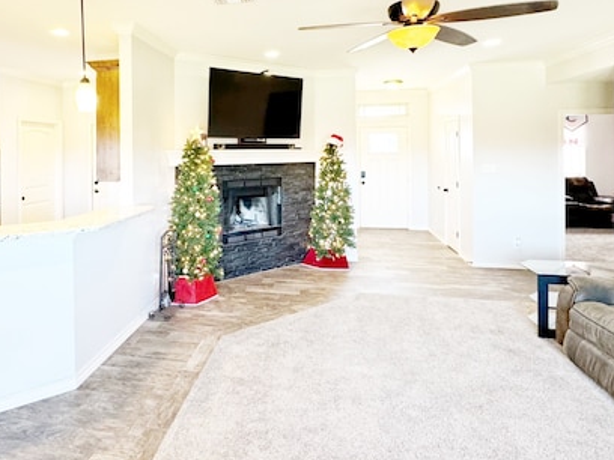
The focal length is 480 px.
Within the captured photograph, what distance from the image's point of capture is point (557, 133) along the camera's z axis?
250 inches

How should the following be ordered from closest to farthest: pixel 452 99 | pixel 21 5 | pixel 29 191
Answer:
pixel 21 5 < pixel 29 191 < pixel 452 99

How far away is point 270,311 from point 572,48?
14.4ft

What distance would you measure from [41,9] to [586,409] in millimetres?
4650

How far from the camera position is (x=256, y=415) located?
8.98 ft

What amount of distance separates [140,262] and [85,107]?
4.74 ft

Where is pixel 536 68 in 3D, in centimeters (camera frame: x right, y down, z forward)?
(281, -202, 630)

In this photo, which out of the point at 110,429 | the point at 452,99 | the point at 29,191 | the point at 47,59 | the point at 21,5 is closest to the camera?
the point at 110,429

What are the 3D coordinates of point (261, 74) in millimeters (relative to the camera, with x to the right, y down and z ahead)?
(-571, -1906, 5782)

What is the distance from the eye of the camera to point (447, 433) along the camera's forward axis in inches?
105

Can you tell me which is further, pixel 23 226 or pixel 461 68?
pixel 461 68

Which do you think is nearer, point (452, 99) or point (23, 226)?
point (23, 226)

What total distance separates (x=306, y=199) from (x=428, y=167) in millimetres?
3712

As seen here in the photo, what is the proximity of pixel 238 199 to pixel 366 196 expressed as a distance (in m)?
4.41

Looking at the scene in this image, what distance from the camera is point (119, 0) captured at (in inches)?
136

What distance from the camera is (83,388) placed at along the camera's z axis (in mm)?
2908

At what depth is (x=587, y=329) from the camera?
344cm

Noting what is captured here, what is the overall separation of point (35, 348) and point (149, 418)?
0.81 meters

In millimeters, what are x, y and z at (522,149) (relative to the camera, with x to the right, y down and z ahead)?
(2677, -1030, 6428)

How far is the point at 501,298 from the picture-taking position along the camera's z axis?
527cm

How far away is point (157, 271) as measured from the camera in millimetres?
4586

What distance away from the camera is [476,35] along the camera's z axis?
4909 mm
